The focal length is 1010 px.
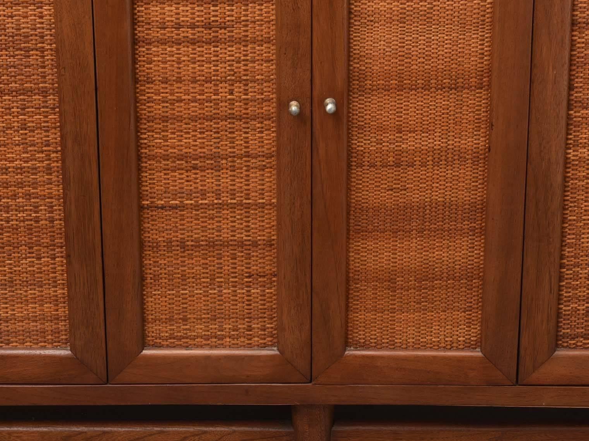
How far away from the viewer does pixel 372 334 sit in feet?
3.74

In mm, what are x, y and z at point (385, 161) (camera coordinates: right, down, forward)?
(99, -65, 1089)

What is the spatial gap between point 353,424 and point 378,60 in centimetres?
42

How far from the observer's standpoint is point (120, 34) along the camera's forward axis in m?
1.05

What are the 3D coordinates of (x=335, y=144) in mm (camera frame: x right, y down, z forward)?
(44, -81, 1077)

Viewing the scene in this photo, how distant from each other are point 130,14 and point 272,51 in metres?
0.15

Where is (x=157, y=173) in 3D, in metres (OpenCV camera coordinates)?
(-0.15, -0.05, 1.10)

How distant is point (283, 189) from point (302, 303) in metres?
0.13

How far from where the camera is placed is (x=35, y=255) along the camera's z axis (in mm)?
1123

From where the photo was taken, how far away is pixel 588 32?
1.05 meters

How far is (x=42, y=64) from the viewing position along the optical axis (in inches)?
42.0

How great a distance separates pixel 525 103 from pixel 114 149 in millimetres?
439

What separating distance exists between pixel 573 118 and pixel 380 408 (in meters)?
0.41

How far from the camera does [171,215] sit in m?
1.11

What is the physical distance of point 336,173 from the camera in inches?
42.7

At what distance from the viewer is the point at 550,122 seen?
107 centimetres

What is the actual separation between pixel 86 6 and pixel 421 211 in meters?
0.42

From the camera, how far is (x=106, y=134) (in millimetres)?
1080
